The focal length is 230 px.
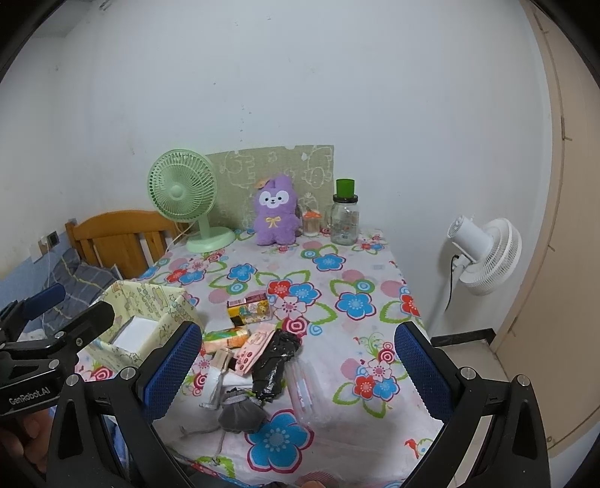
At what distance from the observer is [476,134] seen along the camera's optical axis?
567 mm

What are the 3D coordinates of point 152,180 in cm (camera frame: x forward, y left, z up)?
(53.1, 41.0, 21.5)

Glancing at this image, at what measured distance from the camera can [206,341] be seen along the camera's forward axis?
1.040ft

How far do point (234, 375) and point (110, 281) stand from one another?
98.1 cm

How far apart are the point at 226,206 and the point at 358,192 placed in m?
0.468

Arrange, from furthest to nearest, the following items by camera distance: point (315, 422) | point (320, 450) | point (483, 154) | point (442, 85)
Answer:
point (483, 154) > point (442, 85) > point (315, 422) > point (320, 450)

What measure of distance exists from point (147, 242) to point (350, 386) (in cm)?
97.5

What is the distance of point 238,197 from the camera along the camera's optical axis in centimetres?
78.1

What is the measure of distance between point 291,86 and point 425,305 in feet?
3.406

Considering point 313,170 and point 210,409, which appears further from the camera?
point 313,170

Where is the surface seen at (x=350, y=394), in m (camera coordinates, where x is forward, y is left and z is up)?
(0.272, -0.072, -0.188)

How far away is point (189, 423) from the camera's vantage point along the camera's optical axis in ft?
0.746

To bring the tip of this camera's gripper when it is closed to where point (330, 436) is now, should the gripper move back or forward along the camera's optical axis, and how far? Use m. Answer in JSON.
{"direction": "forward", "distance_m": 0.090}

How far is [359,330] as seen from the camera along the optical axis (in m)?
0.378

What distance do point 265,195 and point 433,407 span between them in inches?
27.29

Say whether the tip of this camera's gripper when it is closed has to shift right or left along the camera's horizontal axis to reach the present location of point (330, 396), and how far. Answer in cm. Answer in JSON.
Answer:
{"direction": "right", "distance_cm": 4.3}

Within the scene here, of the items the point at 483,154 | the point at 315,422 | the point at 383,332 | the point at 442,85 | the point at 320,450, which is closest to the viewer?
the point at 320,450

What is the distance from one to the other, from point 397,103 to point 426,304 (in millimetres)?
840

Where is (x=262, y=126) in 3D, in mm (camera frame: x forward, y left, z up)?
(658, 115, 422)

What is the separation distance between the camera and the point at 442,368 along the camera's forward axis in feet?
0.221

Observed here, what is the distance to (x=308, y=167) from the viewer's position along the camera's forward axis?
0.716 m

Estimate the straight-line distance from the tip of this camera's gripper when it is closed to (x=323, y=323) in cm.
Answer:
28.9

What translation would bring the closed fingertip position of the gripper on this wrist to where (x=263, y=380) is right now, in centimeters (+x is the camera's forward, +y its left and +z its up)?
(14.1, 4.7, -12.4)

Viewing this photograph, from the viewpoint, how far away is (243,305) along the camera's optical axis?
38.1 cm

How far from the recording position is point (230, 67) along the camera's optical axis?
55.2cm

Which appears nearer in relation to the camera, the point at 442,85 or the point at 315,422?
the point at 315,422
